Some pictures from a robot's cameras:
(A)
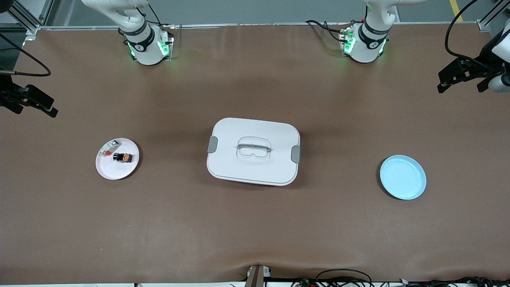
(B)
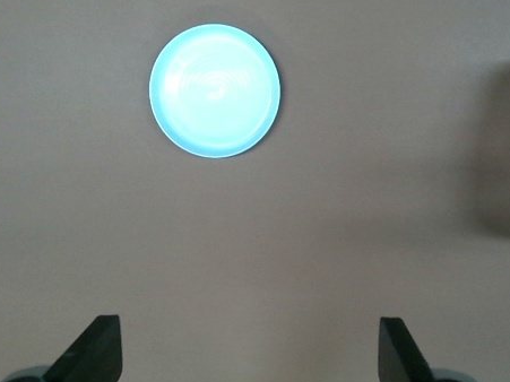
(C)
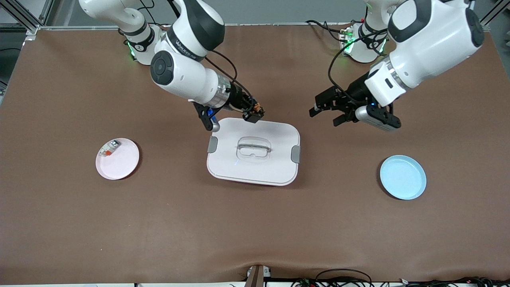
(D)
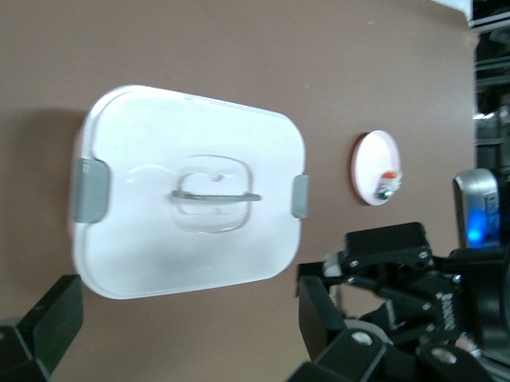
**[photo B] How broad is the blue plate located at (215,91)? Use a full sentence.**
In reality, the blue plate located at (215,91) is 0.184 m wide.

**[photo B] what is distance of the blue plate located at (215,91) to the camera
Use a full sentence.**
The image puts the blue plate located at (215,91) at a depth of 0.619 m.

